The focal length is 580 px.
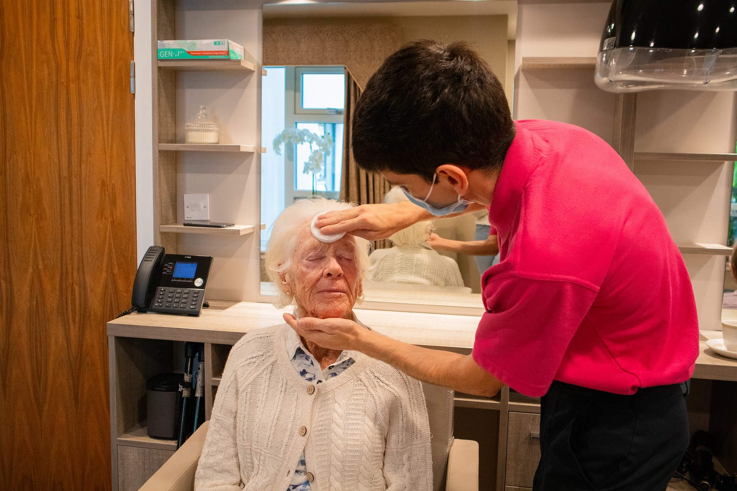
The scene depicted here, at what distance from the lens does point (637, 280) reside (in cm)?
104

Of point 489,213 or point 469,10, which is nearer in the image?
point 489,213

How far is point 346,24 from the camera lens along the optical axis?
2.57 m

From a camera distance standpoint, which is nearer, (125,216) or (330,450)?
(330,450)

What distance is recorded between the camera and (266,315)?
2551mm

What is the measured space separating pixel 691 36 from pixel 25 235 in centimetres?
279

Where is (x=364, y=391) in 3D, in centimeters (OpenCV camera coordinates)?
(-1, 40, 159)

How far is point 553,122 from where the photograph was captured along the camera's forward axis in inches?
50.3

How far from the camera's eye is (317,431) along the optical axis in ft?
5.13

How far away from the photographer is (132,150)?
2.71 metres

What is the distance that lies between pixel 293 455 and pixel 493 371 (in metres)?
0.72

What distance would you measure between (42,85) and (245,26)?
954 millimetres

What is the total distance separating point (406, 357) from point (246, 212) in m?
1.71

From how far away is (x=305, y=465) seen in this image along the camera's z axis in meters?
1.57

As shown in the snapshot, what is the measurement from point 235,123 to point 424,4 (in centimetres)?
101

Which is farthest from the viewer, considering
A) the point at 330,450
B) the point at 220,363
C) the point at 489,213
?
the point at 220,363

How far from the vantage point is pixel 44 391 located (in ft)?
9.11

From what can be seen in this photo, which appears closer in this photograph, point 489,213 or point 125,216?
point 489,213

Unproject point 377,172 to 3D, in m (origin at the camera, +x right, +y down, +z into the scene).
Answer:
(0.02, -0.14, 1.09)

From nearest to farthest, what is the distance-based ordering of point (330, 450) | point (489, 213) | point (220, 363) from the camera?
point (489, 213), point (330, 450), point (220, 363)

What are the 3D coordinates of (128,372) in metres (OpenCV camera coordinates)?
(-1.02, 0.54, 2.48)

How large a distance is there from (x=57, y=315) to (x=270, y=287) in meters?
1.00

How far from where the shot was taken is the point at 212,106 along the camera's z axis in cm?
275
